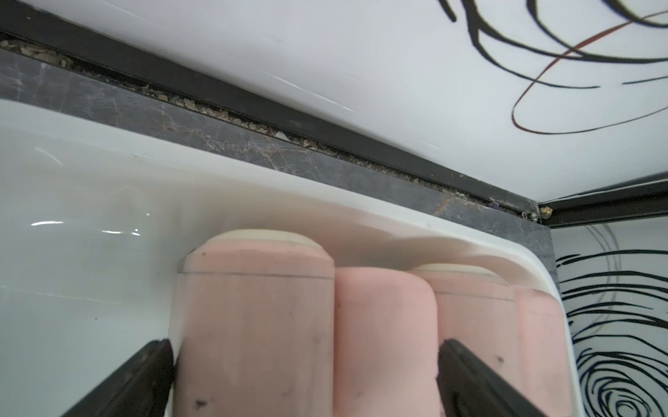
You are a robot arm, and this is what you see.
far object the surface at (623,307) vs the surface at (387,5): the surface at (623,307)
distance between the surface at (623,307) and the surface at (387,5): 43.9 cm
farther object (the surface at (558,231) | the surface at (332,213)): the surface at (558,231)
